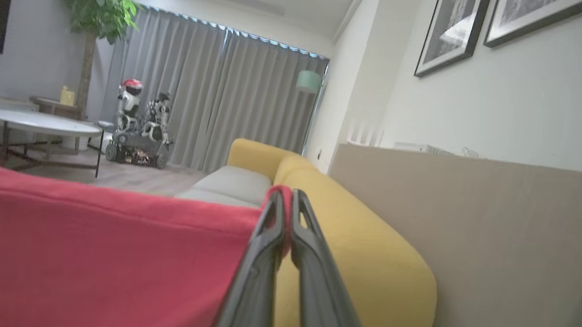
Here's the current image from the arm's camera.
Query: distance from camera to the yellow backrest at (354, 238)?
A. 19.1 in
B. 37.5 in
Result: A.
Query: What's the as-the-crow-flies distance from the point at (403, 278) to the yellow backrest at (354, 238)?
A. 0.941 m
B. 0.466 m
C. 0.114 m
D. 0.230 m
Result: C.
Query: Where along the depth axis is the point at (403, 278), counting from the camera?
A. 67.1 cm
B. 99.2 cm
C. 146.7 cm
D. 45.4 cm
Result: D.
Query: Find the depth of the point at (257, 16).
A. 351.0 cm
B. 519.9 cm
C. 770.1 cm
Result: A.
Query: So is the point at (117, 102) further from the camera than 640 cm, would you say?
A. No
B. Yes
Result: A.
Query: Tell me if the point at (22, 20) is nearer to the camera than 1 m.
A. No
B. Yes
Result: A.
